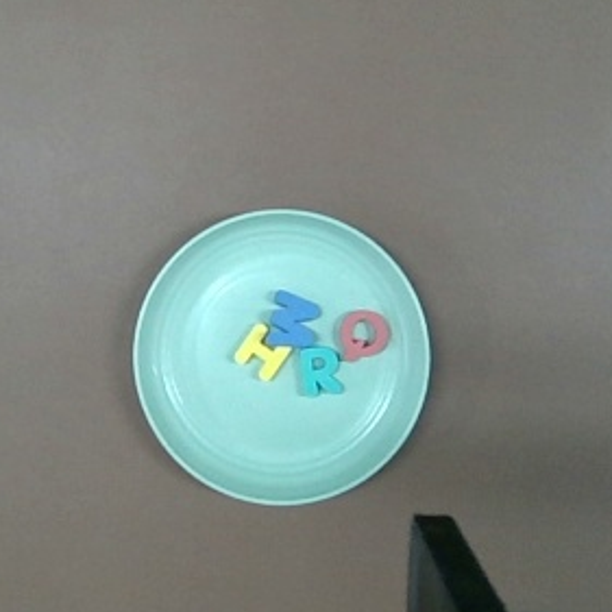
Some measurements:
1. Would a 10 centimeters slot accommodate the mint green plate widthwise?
No
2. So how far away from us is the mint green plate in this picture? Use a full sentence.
Relative to the camera, the mint green plate sits at a depth of 58.9 centimeters.
